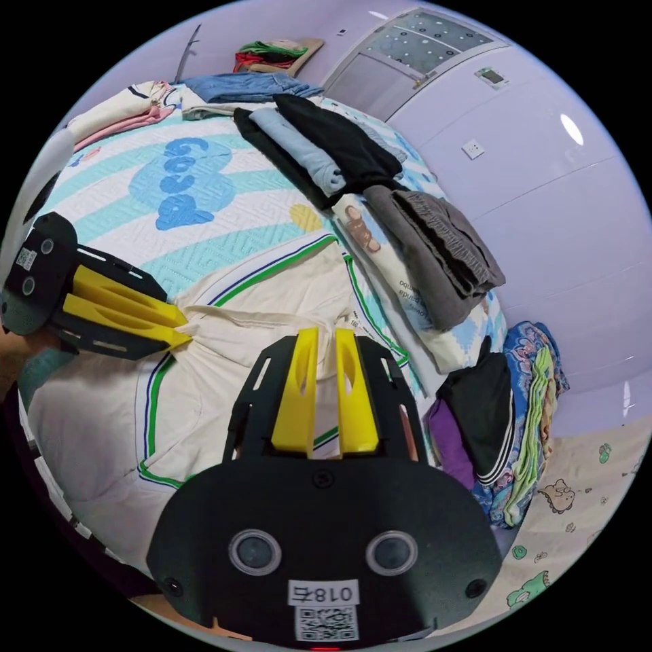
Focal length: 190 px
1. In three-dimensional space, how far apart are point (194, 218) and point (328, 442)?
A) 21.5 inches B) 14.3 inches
B
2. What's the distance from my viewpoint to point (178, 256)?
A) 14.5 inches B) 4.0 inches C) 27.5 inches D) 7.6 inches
D
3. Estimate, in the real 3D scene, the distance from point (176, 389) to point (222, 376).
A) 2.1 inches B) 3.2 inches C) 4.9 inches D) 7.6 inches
A
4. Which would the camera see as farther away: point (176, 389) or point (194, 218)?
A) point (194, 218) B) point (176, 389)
A
